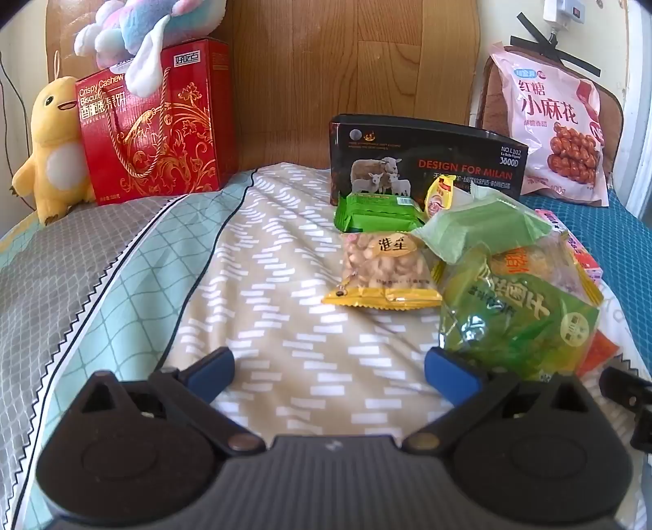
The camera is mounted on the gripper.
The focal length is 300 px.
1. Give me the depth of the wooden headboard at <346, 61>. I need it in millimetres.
Looks like 348 millimetres.
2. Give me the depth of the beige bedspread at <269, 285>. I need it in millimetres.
Looks like 198 millimetres.
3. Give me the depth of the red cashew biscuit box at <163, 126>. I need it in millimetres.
Looks like 298 millimetres.
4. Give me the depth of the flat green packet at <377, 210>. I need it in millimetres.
Looks like 248 millimetres.
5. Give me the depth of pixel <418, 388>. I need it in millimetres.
Looks like 138 millimetres.
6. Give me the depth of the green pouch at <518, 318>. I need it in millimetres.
Looks like 132 millimetres.
